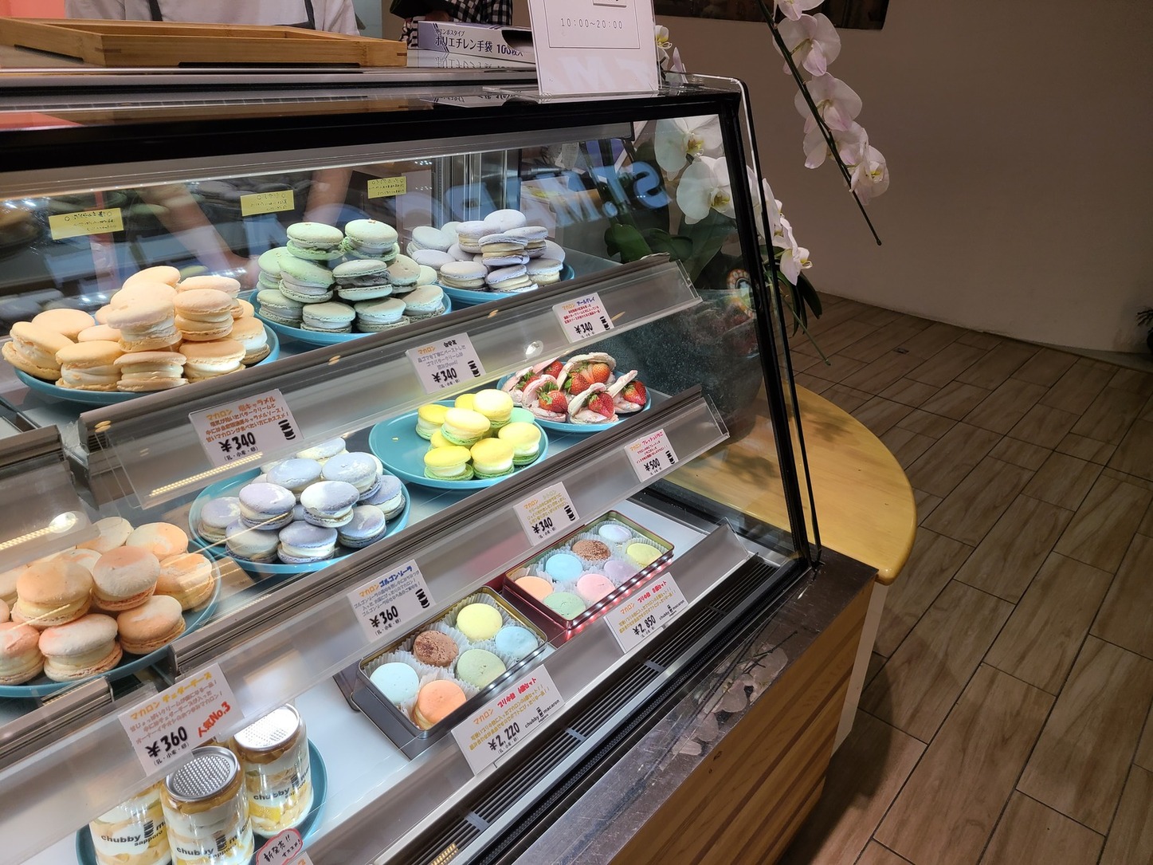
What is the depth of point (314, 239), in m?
0.925
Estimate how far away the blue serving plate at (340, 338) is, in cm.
98.1
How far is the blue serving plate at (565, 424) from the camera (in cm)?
125.3
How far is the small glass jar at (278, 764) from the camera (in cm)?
83.2
